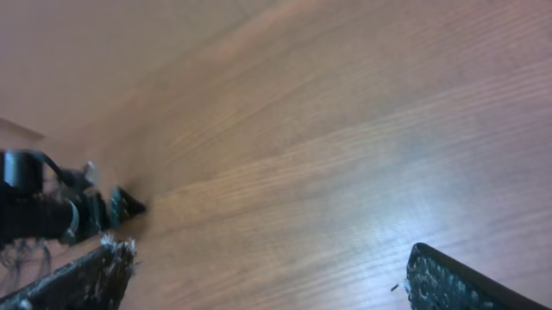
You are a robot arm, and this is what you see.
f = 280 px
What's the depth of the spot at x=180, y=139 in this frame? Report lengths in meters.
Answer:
Somewhere near 0.587 meters.
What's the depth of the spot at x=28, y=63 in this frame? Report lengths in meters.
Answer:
Somewhere near 0.685 meters.
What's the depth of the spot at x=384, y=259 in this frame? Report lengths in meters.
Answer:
Somewhere near 0.320 meters.
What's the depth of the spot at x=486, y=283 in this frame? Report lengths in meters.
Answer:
Somewhere near 0.066 meters.
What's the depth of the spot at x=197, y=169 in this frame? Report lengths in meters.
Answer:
Somewhere near 0.527 meters.
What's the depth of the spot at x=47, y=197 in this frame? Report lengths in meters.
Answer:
Somewhere near 0.427 meters.
